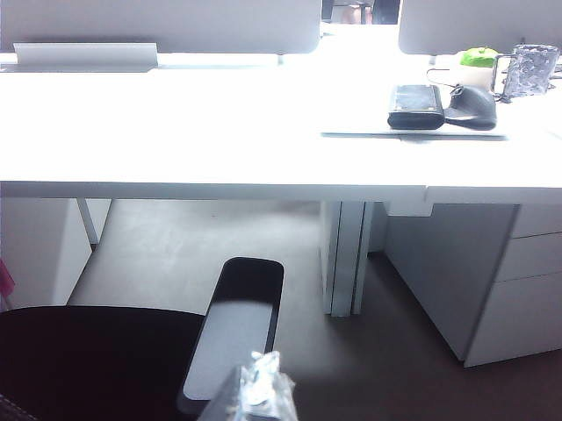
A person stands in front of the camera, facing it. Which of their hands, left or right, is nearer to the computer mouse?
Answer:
left
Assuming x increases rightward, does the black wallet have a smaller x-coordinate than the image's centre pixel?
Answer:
no
